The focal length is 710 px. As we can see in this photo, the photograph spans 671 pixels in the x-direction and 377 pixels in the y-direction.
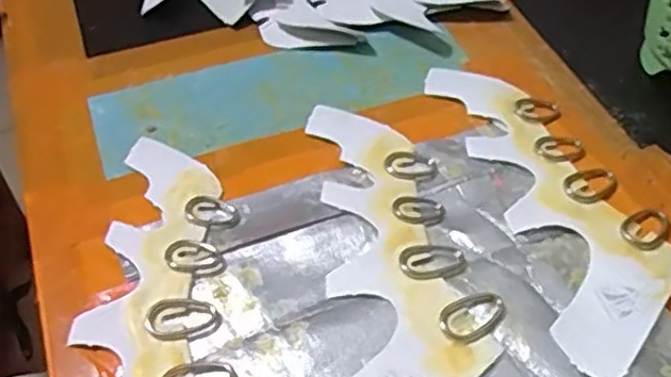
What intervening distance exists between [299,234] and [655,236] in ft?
0.598

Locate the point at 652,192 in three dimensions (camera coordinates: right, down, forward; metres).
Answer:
(0.172, 0.002, 0.386)

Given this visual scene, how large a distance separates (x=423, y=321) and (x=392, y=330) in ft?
0.050

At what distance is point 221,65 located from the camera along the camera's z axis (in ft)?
1.529

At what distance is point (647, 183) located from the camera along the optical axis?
39.1cm

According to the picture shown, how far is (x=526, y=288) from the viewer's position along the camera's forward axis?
0.345 meters

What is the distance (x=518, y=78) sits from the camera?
45.4 cm

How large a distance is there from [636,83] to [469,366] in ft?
0.787

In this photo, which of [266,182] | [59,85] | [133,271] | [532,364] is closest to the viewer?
[532,364]

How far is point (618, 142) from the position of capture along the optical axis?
414mm

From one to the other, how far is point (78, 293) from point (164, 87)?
0.155 meters

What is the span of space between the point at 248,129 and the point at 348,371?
168mm

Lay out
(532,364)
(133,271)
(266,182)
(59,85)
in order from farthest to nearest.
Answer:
(59,85), (266,182), (133,271), (532,364)

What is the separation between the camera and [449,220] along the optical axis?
375mm

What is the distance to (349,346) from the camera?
1.062 feet

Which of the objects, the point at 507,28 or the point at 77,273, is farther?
the point at 507,28

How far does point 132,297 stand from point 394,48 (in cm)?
24.3

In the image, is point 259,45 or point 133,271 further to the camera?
point 259,45

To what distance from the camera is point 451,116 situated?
42.8 cm

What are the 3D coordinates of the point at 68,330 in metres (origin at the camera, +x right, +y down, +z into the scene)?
(-0.126, 0.067, 0.336)

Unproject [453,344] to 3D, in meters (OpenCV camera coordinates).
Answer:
(0.053, 0.071, 0.323)

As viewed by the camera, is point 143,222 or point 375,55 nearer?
point 143,222

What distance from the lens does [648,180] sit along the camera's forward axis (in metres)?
0.393
